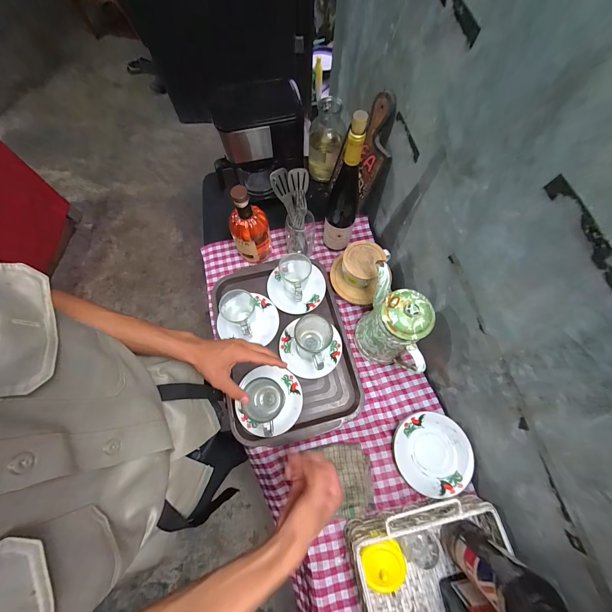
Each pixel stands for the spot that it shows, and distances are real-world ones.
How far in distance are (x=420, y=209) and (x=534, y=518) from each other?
55.5 cm

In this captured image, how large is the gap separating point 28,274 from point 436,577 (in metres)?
0.744

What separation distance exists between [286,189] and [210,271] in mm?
298

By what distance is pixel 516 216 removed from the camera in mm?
337

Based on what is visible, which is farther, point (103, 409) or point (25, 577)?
point (103, 409)

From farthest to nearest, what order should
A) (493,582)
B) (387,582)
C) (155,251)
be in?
(155,251) → (387,582) → (493,582)

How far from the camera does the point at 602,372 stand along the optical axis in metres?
0.273

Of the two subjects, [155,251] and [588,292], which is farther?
[155,251]

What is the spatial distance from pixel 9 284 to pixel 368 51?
2.707ft

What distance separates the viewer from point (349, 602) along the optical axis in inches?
17.80

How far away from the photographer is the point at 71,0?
1.442 metres

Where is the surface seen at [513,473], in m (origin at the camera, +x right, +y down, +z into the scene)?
(0.340, 0.273, 0.424)

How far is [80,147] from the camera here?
1526 mm

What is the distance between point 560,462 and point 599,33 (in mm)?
462

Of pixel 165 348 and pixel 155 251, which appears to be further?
pixel 155 251

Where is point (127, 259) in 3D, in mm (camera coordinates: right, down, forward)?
(-978, -257, 1426)

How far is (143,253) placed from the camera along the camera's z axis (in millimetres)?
1427

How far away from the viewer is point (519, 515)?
42.6 cm

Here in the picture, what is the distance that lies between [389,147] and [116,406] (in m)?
0.703

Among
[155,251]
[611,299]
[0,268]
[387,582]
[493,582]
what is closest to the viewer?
[0,268]

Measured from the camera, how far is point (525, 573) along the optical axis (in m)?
0.337

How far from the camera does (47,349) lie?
0.229 meters

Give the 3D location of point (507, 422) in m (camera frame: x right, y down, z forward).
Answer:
(0.319, 0.186, 0.412)
